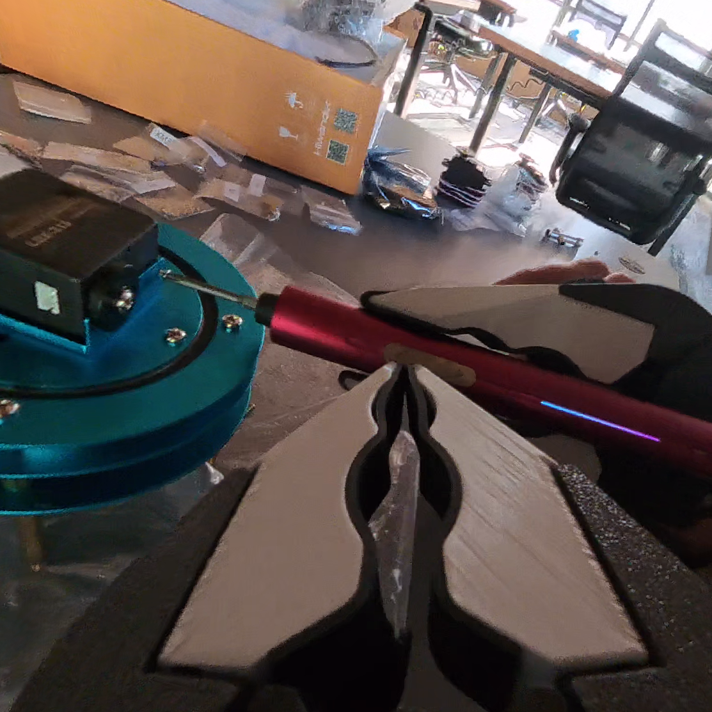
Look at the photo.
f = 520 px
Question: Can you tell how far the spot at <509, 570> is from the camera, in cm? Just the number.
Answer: 7.0

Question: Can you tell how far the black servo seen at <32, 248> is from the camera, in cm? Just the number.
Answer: 14.3

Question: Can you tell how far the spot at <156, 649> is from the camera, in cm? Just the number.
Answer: 6.4

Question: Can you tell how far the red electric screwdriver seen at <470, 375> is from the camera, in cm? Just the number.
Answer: 16.2

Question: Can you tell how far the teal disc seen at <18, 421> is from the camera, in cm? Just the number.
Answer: 13.4

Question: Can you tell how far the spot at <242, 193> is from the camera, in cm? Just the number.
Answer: 41.6

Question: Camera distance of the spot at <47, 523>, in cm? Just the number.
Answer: 18.9

